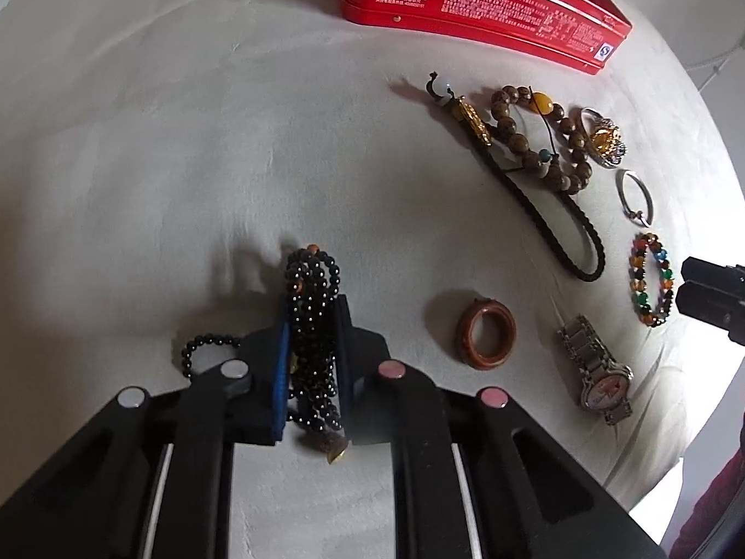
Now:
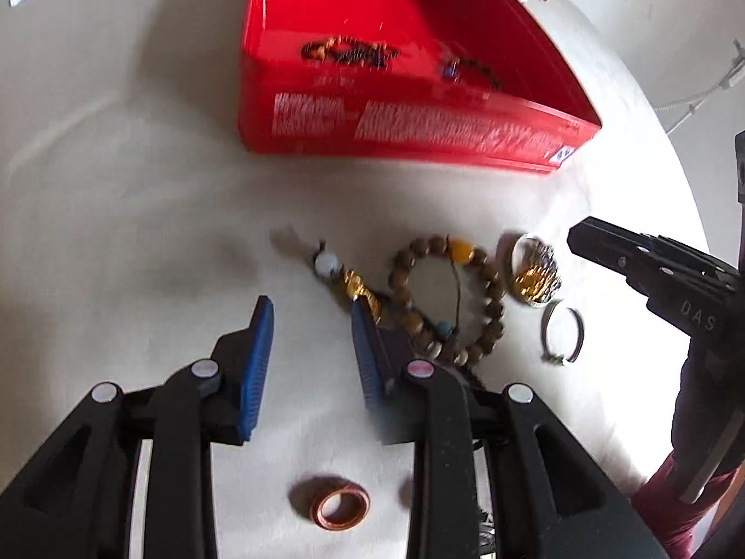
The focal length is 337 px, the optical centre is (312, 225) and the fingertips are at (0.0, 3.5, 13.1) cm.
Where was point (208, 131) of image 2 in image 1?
[311, 9]
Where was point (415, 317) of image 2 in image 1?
[521, 138]
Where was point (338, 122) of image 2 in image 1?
out of view
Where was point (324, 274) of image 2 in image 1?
[441, 93]
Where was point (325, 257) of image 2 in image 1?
[440, 80]
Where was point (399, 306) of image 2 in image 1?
[507, 129]
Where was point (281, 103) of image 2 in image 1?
out of view
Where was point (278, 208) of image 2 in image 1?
[387, 60]
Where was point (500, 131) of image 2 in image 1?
[553, 17]
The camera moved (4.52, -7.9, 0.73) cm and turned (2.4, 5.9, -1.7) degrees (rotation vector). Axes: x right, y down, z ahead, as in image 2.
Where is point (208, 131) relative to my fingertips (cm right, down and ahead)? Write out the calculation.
In image 1: (311, 9)
Lens distortion: too large to triangulate
Depth ≈ 18.5 cm
Right of the camera ≈ -6.1 cm
Down from the camera ≈ -5.5 cm
Offset = (right, down, depth) − fingertips = (-6.1, -5.5, 18.5) − (0.0, 3.5, 13.1) = (-6.1, -9.0, 5.4) cm
Between the fingers? no
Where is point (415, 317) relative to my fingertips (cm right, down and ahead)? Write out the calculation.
In image 1: (521, 138)
Lens distortion: too large to triangulate
Depth ≈ 15.0 cm
Right of the camera ≈ 4.9 cm
Down from the camera ≈ 4.3 cm
Offset = (right, down, depth) − fingertips = (4.9, 4.3, 15.0) − (0.0, 3.5, 13.1) = (4.9, 0.8, 1.9) cm
Between the fingers? no
